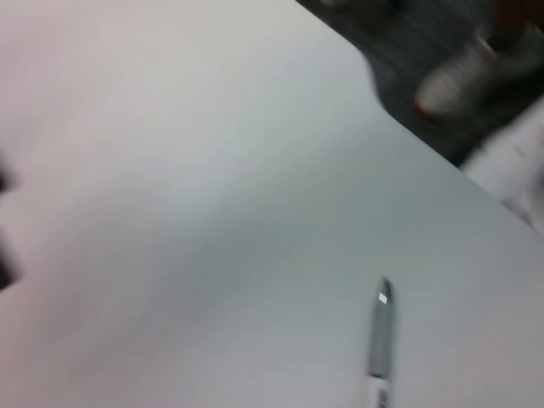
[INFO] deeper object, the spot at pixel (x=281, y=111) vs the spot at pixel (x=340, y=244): the spot at pixel (x=281, y=111)
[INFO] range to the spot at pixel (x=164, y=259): 0.334 meters
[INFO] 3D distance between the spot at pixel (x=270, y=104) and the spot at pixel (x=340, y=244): 0.121 meters
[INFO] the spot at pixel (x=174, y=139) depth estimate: 0.376 meters
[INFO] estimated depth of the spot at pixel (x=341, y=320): 0.299 meters
